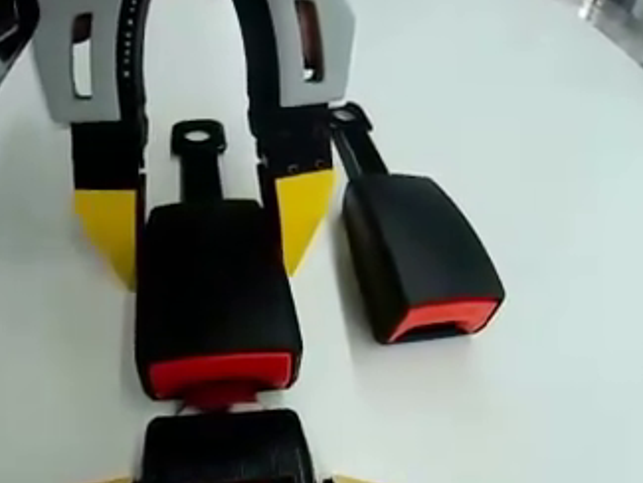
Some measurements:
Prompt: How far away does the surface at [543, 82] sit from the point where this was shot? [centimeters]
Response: 42.6 cm

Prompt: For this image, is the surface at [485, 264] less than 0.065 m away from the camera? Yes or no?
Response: no

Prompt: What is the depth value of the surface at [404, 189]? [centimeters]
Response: 17.7 cm

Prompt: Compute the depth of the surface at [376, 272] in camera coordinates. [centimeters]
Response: 15.5 cm

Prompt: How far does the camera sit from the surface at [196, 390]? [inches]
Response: 4.7 in

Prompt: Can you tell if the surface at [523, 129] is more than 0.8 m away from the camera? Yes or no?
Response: no

